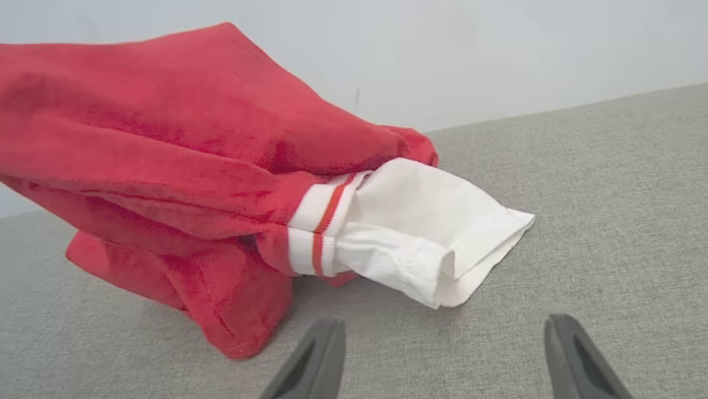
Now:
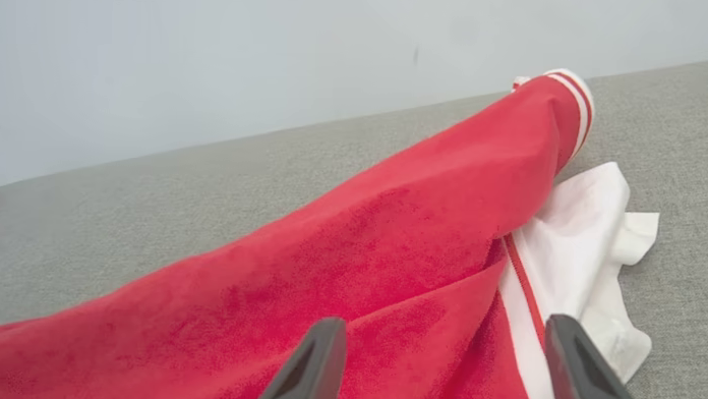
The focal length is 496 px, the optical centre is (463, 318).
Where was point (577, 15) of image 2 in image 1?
[503, 60]
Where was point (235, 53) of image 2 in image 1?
hidden
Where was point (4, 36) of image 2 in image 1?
out of view
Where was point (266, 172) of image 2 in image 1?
hidden
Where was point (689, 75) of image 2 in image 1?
[596, 112]
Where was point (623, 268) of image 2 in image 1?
[524, 283]
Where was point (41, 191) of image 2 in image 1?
out of view
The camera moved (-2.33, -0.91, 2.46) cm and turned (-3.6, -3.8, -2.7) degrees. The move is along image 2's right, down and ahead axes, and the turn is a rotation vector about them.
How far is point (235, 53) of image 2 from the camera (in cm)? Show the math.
Same point in image 1: hidden, so can't triangulate
Depth by eye: about 57.3 cm
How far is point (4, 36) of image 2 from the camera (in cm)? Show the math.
Same point in image 1: out of view, so can't triangulate
Depth by eye: about 57.2 cm
